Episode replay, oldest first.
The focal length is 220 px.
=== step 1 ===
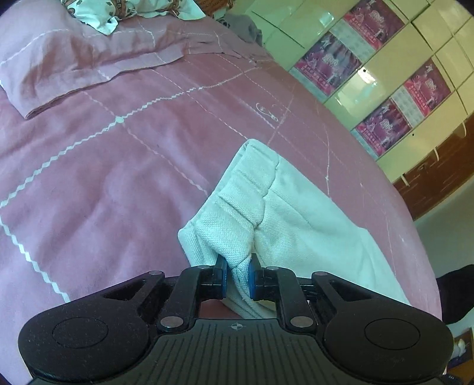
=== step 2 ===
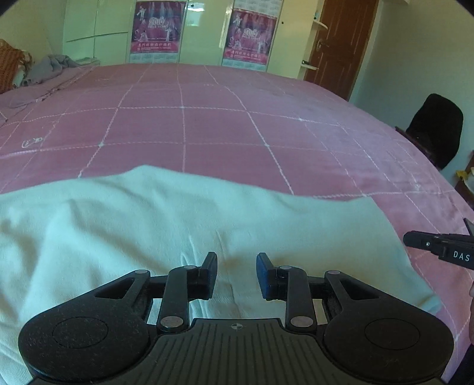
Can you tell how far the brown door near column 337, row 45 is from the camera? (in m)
1.993 m from the camera.
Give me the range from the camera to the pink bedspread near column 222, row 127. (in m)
I'd say 0.423 m.
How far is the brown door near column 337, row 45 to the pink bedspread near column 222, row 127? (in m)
It comes to 2.716 m.
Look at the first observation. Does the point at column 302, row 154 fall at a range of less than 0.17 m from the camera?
nope
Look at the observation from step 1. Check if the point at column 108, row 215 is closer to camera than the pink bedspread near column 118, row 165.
yep
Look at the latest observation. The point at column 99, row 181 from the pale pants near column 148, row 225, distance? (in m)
Estimated: 0.092 m.
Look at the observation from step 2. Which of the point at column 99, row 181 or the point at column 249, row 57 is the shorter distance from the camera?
The point at column 99, row 181 is the nearer one.
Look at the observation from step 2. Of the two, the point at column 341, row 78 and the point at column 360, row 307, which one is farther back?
Looks like the point at column 341, row 78.
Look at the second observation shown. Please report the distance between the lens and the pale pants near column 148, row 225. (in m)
Roughly 0.205 m.
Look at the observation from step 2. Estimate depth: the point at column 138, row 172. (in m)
I'd say 0.254 m.
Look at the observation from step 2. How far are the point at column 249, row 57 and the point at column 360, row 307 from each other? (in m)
Estimated: 1.990 m.
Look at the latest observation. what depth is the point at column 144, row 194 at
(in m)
The camera is 0.231 m from the point at column 144, row 194.
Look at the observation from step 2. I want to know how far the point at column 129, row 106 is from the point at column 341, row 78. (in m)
They're about 2.901 m apart.
